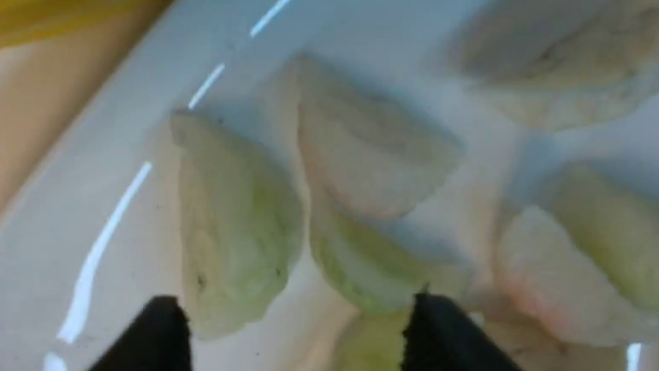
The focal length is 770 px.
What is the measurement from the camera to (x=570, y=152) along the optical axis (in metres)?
0.197

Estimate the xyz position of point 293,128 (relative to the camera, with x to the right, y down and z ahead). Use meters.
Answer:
(-0.009, -0.014, 0.183)

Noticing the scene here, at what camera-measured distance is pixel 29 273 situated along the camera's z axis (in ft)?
0.608

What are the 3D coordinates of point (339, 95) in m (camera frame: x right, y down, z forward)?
(0.002, -0.021, 0.182)

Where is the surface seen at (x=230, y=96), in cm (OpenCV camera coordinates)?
(-2.3, -2.1, 18.0)

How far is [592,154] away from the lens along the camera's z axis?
19.9 cm

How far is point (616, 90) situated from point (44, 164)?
0.453 ft

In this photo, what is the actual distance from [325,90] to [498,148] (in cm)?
4.6

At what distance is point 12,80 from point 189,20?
47 mm

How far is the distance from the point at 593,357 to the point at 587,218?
34 millimetres

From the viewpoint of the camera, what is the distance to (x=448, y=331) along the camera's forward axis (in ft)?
0.336

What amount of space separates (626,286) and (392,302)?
5.6 centimetres

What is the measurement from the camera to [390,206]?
0.613 feet

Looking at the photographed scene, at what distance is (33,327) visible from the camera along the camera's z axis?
19.0cm

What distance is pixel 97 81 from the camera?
182 mm

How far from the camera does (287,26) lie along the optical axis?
0.176 meters

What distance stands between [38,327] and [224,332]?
46mm

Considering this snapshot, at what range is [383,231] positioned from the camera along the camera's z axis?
0.197 metres
